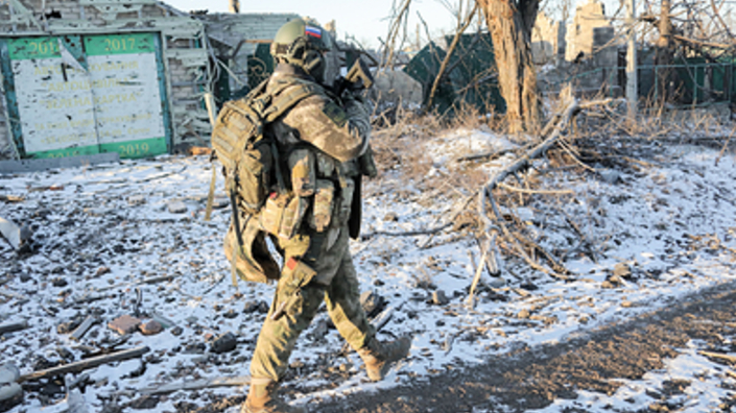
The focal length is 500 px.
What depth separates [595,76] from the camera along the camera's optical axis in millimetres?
14616

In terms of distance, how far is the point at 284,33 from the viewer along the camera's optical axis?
265cm

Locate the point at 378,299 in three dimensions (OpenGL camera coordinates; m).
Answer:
(0.08, -0.74, -4.01)

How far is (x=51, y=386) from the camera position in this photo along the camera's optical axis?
9.71 feet

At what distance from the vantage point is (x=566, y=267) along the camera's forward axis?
15.6 ft

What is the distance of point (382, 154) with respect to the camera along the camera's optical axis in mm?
7556

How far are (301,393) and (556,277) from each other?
2.76 metres

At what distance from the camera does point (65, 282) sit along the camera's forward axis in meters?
4.43

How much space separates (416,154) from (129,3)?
7335 mm

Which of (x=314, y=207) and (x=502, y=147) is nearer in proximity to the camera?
(x=314, y=207)

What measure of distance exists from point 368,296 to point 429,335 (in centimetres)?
63

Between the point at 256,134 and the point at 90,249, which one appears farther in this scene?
the point at 90,249

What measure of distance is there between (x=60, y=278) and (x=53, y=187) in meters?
3.28

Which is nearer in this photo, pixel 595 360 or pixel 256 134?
pixel 256 134

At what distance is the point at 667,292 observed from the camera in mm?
4174

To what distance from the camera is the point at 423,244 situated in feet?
16.9

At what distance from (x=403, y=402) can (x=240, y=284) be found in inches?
85.6

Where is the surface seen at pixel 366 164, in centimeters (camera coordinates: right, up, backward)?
(-1, 24, -279)

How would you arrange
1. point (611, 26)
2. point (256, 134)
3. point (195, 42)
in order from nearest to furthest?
point (256, 134) < point (195, 42) < point (611, 26)

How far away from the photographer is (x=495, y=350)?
3.33 metres

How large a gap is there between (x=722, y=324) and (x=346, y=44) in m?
9.32

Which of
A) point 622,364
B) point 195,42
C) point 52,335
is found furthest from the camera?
point 195,42

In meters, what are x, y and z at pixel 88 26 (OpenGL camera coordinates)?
(-5.66, 3.64, -10.18)
